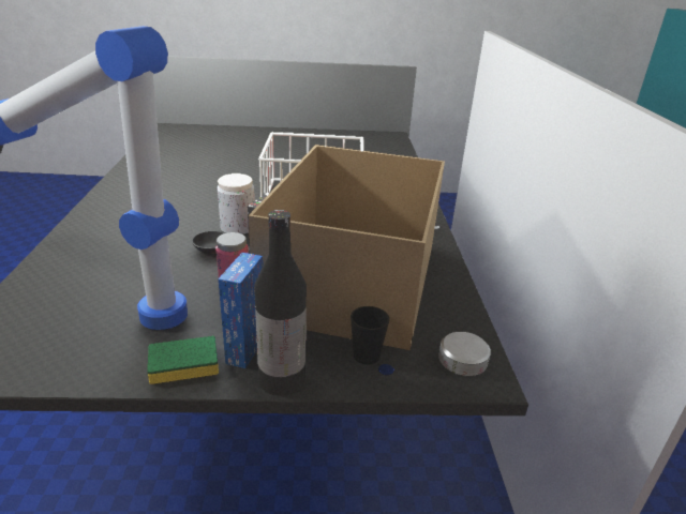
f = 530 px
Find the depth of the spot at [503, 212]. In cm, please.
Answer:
The depth is 169.8 centimetres.
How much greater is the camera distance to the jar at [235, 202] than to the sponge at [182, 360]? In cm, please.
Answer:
By about 38.2 centimetres.
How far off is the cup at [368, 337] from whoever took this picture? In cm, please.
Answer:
About 86.9 centimetres.
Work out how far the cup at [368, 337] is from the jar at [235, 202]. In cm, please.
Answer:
Estimated: 54.0 centimetres.
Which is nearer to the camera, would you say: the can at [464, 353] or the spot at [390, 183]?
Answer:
The nearer one is the can at [464, 353].
